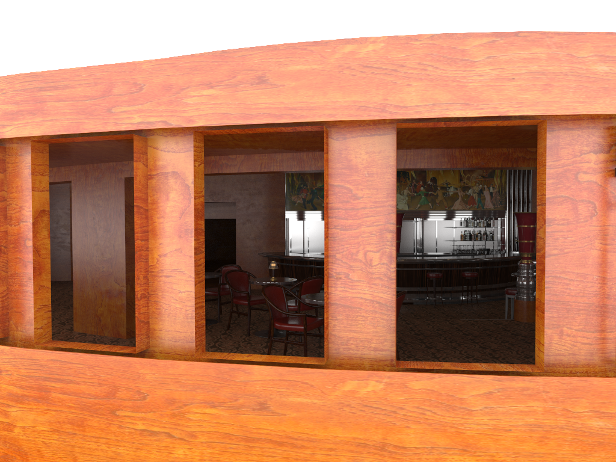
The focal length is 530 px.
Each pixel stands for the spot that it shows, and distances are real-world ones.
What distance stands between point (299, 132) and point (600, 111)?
2349mm

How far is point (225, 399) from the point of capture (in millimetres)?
3306

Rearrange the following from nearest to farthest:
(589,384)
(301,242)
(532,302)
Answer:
(589,384)
(532,302)
(301,242)

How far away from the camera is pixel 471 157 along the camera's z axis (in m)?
5.62

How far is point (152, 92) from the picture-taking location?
3.36 m

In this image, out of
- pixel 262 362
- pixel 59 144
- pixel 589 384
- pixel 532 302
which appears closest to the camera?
pixel 589 384

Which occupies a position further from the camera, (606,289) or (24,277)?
(24,277)

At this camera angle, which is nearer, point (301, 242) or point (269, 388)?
point (269, 388)

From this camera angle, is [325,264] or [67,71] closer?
[325,264]

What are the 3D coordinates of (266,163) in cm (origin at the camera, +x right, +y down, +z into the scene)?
(-46, -85, 601)

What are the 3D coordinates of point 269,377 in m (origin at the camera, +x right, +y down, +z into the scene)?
(-0.24, 0.84, 3.24)

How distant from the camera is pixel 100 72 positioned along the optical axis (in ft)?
11.4

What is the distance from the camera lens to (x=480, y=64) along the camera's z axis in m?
2.99

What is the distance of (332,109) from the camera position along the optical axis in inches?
123

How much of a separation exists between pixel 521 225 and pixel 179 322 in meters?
5.95

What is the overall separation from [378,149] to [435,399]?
1.52 meters

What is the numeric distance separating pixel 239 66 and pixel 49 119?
1399 mm

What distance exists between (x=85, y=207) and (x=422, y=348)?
470 cm

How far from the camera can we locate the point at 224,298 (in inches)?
525

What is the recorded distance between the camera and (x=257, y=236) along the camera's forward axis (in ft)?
49.2

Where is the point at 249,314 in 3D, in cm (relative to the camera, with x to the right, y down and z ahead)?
(-77, 99, 697)

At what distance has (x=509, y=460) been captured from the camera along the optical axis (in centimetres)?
303

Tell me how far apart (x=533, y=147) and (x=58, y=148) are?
494 centimetres
